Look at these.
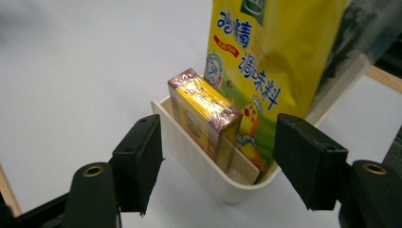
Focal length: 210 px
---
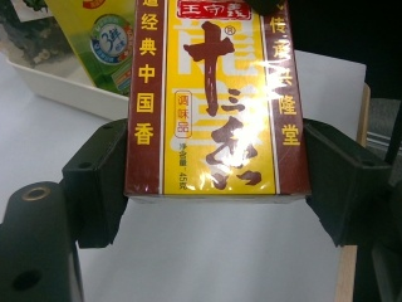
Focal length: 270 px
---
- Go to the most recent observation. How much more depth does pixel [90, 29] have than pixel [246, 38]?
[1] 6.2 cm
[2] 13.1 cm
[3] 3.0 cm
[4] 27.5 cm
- 2
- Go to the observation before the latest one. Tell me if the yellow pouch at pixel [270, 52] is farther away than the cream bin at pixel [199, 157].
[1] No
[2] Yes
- 1
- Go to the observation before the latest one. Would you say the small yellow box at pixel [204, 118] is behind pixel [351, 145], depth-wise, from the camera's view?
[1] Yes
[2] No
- 2
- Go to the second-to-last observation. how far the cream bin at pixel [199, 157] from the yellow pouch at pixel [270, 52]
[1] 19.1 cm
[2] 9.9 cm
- 2
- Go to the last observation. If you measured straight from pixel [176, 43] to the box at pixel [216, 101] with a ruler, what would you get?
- 2.5 cm.
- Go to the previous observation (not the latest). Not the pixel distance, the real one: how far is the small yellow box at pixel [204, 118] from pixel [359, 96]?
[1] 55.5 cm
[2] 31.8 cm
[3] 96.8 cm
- 2
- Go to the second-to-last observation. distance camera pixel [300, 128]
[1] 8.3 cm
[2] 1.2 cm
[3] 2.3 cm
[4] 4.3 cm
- 1
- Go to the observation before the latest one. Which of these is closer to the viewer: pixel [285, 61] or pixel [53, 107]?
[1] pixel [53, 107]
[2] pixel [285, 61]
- 2
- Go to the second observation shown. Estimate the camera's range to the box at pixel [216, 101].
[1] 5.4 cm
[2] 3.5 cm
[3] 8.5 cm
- 3
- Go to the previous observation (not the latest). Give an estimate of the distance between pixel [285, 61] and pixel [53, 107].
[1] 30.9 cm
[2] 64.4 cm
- 1
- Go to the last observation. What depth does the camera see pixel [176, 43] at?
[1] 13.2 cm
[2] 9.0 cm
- 2
